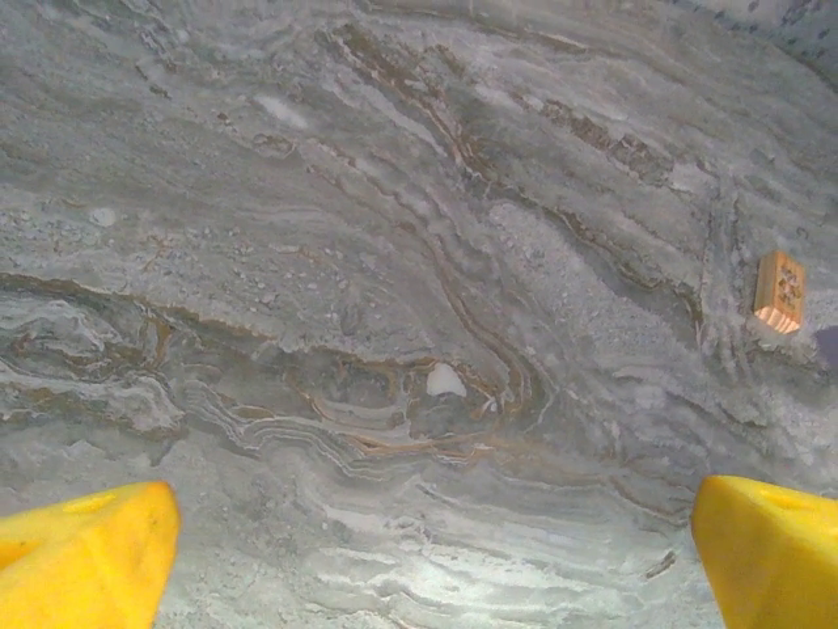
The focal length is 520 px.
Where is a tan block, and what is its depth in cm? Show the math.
Pixel: (781, 285)
Endpoints: (757, 289), (803, 295)
Apparent size = √((803 − 757)² + (295 − 289)²) = 46 px
Real size ≈ 3.4 cm
Distance = focal length × real size / apparent size = 520 × 3.4 / 46 = 38.4 cm
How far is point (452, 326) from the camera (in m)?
0.278
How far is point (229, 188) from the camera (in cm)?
26.4
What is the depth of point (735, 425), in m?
0.323
